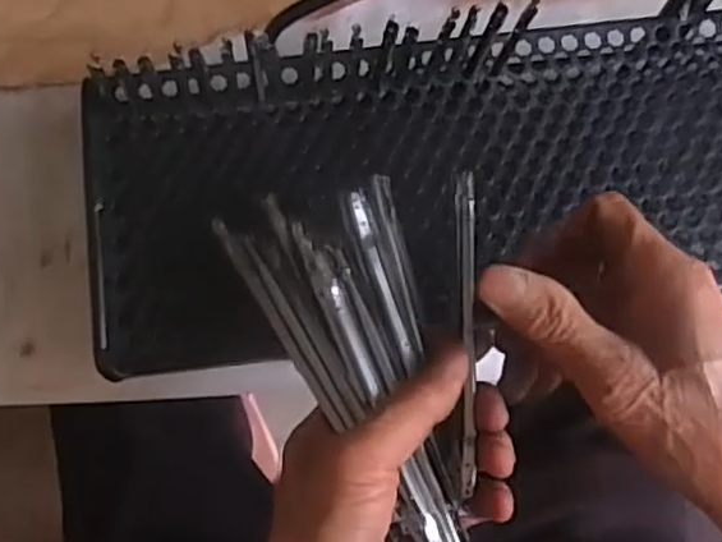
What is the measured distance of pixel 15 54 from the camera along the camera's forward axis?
49.4 centimetres

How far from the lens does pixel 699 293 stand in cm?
28.9

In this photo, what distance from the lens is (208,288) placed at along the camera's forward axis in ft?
1.274

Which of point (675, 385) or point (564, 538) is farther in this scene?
point (564, 538)

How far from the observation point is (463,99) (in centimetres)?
40.2

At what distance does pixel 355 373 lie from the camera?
12.68 inches

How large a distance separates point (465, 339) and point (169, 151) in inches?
6.87

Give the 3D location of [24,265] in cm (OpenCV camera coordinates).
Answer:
(-19.3, -0.3, 46.7)

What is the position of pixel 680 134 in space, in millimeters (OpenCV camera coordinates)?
(194, -83, 493)

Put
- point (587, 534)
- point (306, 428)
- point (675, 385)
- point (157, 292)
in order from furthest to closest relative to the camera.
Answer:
1. point (587, 534)
2. point (157, 292)
3. point (306, 428)
4. point (675, 385)

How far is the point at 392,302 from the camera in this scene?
0.329 m

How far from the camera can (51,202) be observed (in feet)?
1.566

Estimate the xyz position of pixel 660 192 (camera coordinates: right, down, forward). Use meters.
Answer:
(0.183, -0.048, 0.495)

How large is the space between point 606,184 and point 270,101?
22.0cm

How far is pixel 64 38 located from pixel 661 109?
0.369 m

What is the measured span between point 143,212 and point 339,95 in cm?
11.3

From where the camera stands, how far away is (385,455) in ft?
0.958

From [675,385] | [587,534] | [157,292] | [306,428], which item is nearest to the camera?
[675,385]

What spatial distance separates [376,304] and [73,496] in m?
0.305

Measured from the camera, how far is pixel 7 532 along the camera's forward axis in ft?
3.598

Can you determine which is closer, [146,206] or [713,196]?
[146,206]

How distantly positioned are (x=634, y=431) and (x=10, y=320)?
13.49 inches

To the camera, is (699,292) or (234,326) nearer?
(699,292)
